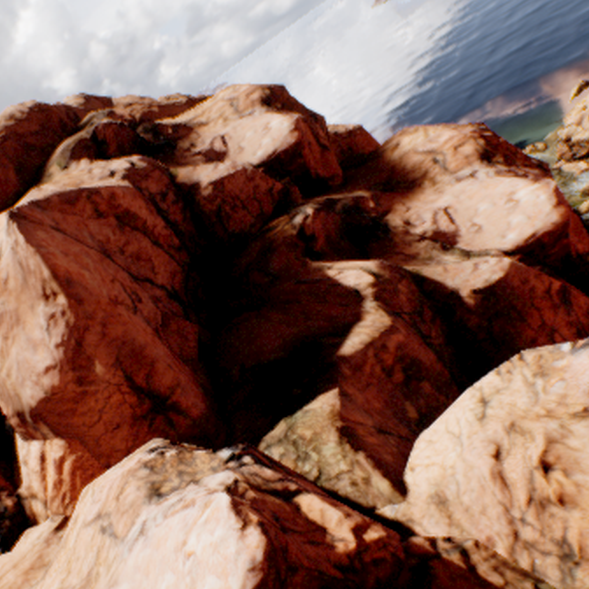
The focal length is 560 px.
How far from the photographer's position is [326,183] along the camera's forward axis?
4067 cm

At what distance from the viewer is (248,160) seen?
125 ft

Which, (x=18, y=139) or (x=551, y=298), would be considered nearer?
(x=551, y=298)

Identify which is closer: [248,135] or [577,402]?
[577,402]

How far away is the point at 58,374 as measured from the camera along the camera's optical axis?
2053cm

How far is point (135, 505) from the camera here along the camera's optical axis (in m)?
13.4

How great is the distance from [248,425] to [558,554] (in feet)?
36.3

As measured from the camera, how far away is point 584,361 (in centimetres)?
1533

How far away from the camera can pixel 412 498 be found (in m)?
15.8

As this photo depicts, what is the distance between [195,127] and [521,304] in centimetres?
2620

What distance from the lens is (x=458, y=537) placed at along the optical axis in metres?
14.4

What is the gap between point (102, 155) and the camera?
37095 mm

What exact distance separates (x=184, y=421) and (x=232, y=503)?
400 inches

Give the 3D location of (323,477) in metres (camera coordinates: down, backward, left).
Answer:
(5.87, -17.75, -0.87)

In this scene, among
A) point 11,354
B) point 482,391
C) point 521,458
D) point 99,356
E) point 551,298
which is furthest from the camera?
point 551,298

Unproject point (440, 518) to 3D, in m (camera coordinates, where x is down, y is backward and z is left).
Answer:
(5.87, -14.92, -3.73)

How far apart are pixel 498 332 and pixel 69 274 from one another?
19.8 m

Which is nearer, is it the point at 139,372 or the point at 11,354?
the point at 139,372

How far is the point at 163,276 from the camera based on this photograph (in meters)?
29.5

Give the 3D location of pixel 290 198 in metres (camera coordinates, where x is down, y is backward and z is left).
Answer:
(-5.66, -36.09, 0.58)

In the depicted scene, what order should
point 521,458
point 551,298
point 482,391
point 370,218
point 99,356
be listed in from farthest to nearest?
point 370,218 → point 551,298 → point 99,356 → point 482,391 → point 521,458

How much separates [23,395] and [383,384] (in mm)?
14650

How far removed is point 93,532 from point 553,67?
93.5 m
